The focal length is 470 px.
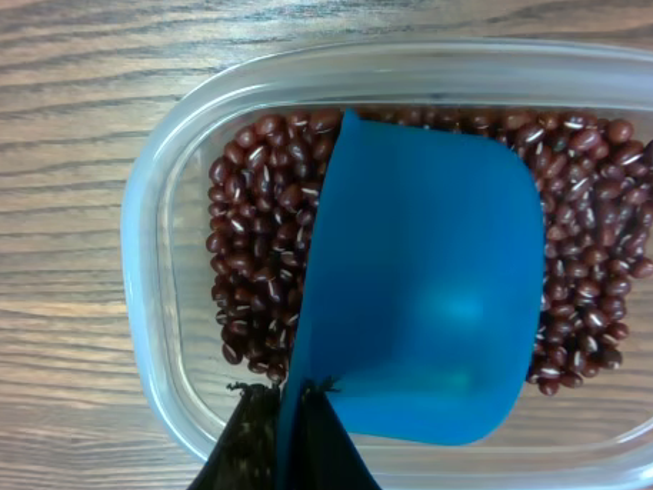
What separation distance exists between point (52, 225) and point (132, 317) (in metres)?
0.048

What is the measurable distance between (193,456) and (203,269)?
0.094 m

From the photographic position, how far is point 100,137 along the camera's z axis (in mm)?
165

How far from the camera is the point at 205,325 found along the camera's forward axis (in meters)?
0.191

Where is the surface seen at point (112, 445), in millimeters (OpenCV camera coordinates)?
(-101, 95, 213)

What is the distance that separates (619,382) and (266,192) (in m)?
0.176

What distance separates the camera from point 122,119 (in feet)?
0.534

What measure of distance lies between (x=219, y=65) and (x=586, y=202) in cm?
12.8

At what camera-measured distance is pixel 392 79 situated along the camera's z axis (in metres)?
0.155

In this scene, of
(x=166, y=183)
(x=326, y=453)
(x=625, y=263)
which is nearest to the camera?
(x=326, y=453)

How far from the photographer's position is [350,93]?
0.156 metres

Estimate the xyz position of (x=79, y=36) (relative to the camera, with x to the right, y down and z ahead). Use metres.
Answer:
(-0.085, -0.072, 0.153)

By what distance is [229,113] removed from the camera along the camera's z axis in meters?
0.159

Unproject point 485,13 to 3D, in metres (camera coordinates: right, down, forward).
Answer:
(0.053, -0.077, 0.157)

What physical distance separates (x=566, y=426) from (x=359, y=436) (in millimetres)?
94

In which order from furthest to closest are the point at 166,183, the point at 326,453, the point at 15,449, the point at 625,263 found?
the point at 15,449, the point at 166,183, the point at 625,263, the point at 326,453

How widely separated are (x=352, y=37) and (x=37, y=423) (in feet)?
0.710

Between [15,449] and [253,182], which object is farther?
[15,449]

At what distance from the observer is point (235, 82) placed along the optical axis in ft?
0.516

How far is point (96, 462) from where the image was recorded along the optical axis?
0.216 m

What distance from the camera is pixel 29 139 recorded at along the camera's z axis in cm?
16.4

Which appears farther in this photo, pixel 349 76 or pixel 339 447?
pixel 349 76

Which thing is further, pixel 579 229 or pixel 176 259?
pixel 176 259
